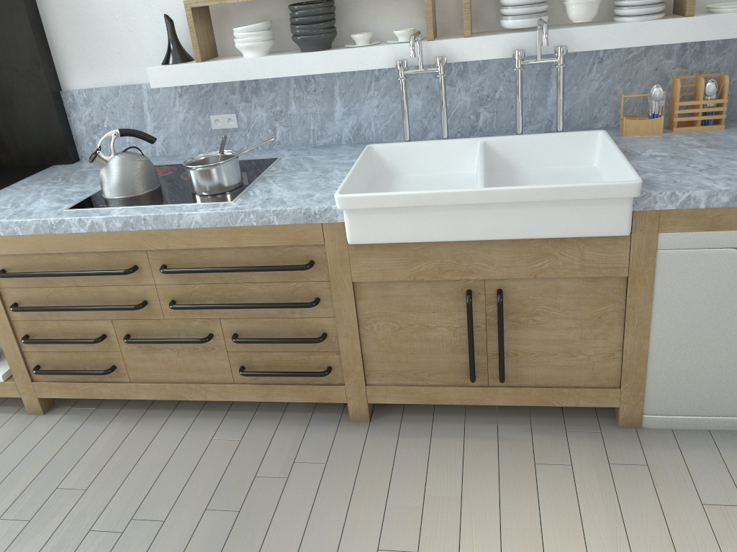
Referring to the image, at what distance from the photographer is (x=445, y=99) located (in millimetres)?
2750

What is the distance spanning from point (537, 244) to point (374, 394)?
0.91 meters

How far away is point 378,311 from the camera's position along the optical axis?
245 cm

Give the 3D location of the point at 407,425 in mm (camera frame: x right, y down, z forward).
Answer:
(159, 694, 2628)

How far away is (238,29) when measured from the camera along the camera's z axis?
9.27ft

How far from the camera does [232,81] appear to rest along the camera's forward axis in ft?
10.2

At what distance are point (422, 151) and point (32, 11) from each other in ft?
6.67

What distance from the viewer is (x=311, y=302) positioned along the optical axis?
2.44 metres

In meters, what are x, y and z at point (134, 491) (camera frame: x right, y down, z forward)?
(-0.89, 0.90, 2.44)

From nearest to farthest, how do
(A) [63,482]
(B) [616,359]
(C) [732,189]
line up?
(C) [732,189]
(B) [616,359]
(A) [63,482]

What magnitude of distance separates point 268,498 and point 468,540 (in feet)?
2.43

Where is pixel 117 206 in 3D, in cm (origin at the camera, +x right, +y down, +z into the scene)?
(-101, -20, 256)

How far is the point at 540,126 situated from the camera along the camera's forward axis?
296cm

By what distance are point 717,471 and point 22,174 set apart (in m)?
3.36

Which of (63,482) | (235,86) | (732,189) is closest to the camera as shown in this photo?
(732,189)

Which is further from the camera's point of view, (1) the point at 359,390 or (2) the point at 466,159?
(2) the point at 466,159

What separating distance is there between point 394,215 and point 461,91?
101 centimetres

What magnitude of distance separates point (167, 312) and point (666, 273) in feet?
6.25

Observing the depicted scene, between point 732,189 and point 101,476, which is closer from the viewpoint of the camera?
point 732,189

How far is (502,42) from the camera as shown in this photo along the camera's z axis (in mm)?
2658

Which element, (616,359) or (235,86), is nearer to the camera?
(616,359)

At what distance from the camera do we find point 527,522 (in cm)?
211

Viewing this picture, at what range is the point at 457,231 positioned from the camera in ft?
7.31
